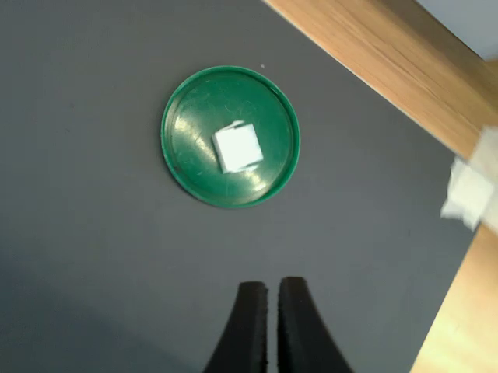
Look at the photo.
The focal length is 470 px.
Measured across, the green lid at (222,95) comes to 8.8 cm.
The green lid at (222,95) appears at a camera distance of 29.5 cm.
